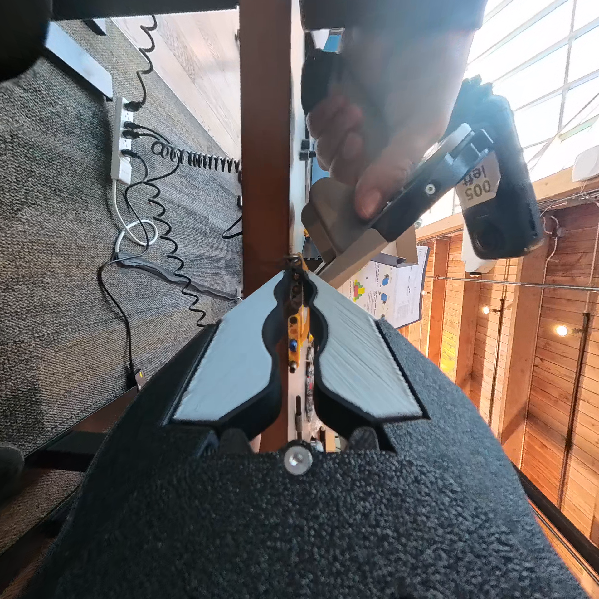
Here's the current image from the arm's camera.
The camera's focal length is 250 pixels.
<question>Say how far the spot at [556, 519] is from the wooden leg located at [264, 129]. (in metres) No need to be exact. Reply in plain English.</question>
<answer>The distance separating the spot at [556, 519] and the wooden leg located at [264, 129] is roughly 4.1 m.</answer>
<question>Is the wooden leg located at [264, 129] more remote from the camera than the spot at [226, 174]? Write 1 for yes and 0 for no.</question>
<answer>0</answer>
<question>Which one is closer up, the spot at [556, 519] or the spot at [580, 70]? Reply in plain English.</question>
<answer>The spot at [556, 519] and the spot at [580, 70] differ in depth, and the closer of them is the spot at [556, 519].</answer>
<question>Estimate the depth separation of the spot at [533, 256] relative to the spot at [291, 171]. (in metres) No need to be exact. Reply in plain English.</question>
<answer>The depth of the spot at [533, 256] exceeds that of the spot at [291, 171] by 3.0 m.</answer>
<question>which one is more distant the spot at [157, 425] or the spot at [563, 225]
Reply in plain English.</question>
<answer>Between the spot at [563, 225] and the spot at [157, 425], the one that lies farther from the camera is the spot at [563, 225].</answer>
<question>Estimate the distance that separates the spot at [563, 225] and the spot at [157, 425]. (in metres) No need to be exact. Reply in plain English.</question>
<answer>Going straight from the spot at [563, 225] to the spot at [157, 425] covers 4.3 m.</answer>
